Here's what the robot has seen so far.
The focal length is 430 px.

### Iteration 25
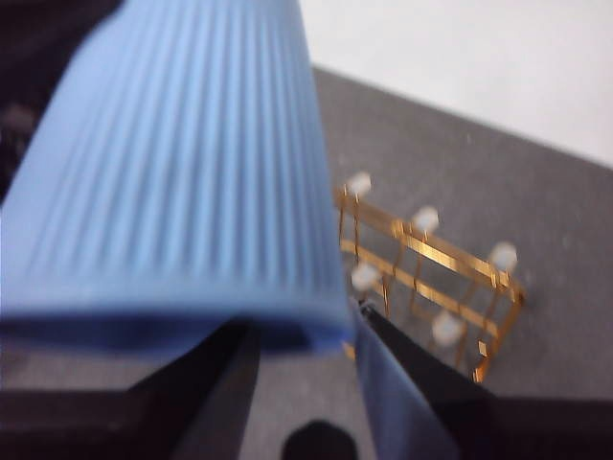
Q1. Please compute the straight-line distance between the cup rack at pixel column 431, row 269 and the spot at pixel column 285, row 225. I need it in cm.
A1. 48.6 cm


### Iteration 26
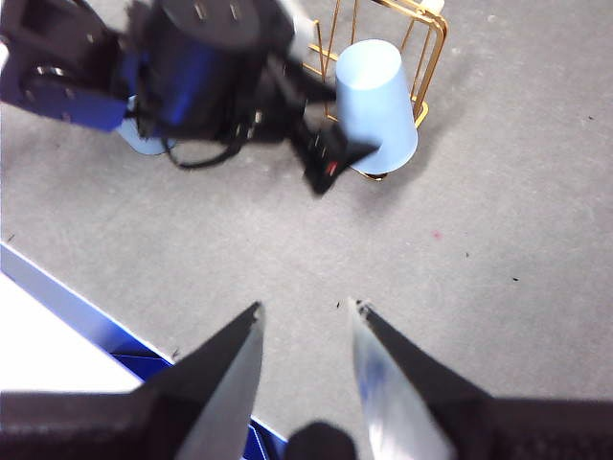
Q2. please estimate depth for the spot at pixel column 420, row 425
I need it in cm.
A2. 7.9 cm

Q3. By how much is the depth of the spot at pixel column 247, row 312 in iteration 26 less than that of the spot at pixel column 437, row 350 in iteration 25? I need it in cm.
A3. 36.9 cm

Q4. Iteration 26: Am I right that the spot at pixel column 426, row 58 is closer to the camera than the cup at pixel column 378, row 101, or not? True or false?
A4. false


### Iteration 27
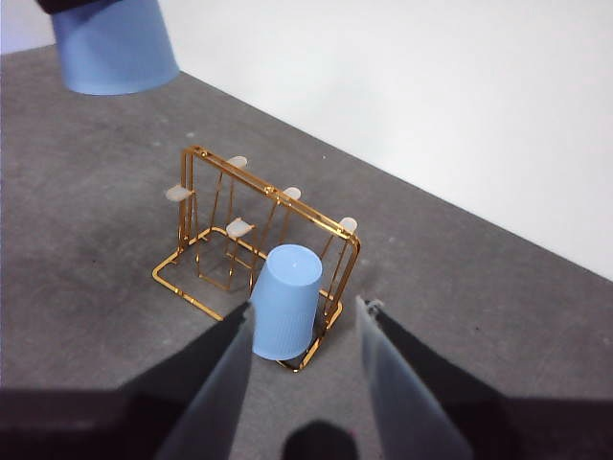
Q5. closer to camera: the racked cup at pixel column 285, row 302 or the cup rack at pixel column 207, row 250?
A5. the racked cup

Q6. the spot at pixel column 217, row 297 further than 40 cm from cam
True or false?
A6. true

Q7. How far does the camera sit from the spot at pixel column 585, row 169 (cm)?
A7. 70.1 cm


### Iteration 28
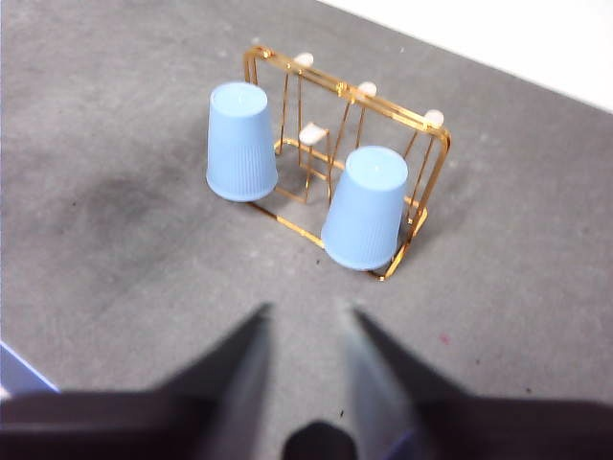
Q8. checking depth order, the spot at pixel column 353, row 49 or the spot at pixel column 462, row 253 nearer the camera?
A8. the spot at pixel column 462, row 253

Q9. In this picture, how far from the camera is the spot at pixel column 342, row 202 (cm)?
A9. 39.9 cm

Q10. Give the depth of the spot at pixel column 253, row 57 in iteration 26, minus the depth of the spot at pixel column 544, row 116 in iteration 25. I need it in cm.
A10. -41.1 cm

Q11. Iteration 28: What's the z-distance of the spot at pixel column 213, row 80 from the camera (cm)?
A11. 66.9 cm


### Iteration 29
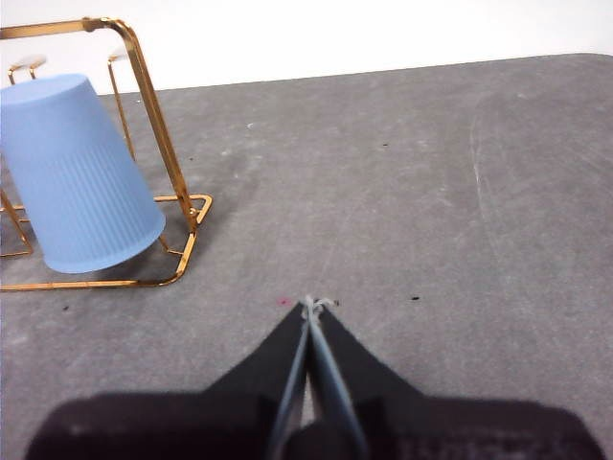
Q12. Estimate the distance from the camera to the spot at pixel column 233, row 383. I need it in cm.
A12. 8.2 cm

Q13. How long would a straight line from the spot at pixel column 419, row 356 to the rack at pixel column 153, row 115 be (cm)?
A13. 24.1 cm

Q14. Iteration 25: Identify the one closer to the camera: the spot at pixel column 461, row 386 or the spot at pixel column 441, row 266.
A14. the spot at pixel column 461, row 386

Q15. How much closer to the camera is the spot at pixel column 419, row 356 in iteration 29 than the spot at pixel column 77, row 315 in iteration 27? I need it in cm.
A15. 23.2 cm

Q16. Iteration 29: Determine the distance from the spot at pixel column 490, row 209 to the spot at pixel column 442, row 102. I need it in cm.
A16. 25.6 cm

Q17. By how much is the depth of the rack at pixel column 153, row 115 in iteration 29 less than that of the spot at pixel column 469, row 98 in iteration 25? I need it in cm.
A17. 42.7 cm

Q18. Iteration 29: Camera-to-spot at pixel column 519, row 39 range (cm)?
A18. 67.5 cm

